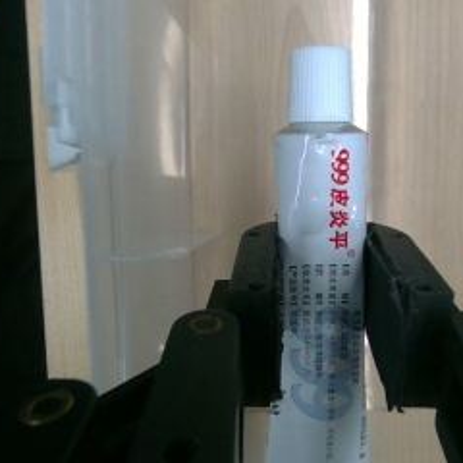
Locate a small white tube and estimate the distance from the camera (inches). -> (321, 222), 3.7 inches
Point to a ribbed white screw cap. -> (321, 85)
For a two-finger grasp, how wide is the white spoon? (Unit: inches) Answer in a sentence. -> I can't find the white spoon in this picture.
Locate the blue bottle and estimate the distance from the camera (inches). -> I'd need a view that shows the blue bottle, and this one doesn't.
